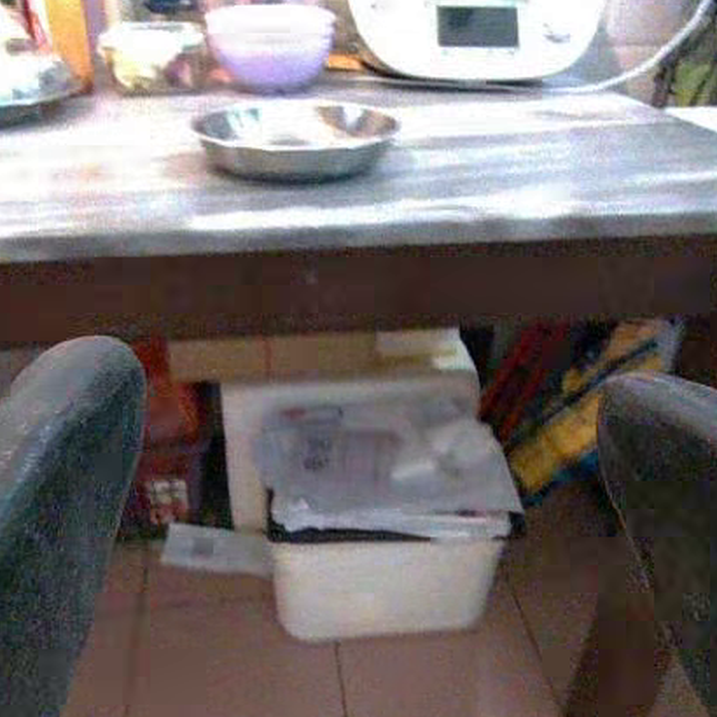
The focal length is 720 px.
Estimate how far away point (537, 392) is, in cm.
126.0
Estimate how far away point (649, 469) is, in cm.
8.8
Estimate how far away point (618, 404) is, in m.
0.096
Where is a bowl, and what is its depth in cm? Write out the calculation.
Pixel: (327, 149)
Edge pixels: (201, 140), (392, 140)
Span in the image = 392 − 201 = 191 px
Actual span ≈ 13.0 cm
Depth = focal length × actual span / span in the image = 720 × 13.0 / 191 = 49.0 cm
